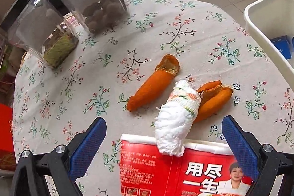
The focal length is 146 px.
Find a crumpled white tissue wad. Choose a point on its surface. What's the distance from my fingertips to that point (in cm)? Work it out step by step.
Where the fingertips would meet: pixel (163, 116), depth: about 13.1 cm
Crumpled white tissue wad: pixel (177, 121), depth: about 12.3 cm
Forward = object depth - fingertip depth = 12.3 - 13.1 = -0.8 cm
Right of the fingertips: about 1.2 cm
Down from the fingertips: about 0.3 cm
Straight-line distance = sqrt(forward^2 + right^2 + down^2) = sqrt((-0.8)^2 + 1.2^2 + 0.3^2) = 1.5 cm
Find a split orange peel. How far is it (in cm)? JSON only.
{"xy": [214, 98], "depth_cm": 15.7}
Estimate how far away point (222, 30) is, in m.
0.21
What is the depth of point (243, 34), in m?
0.20
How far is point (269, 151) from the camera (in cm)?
5.9
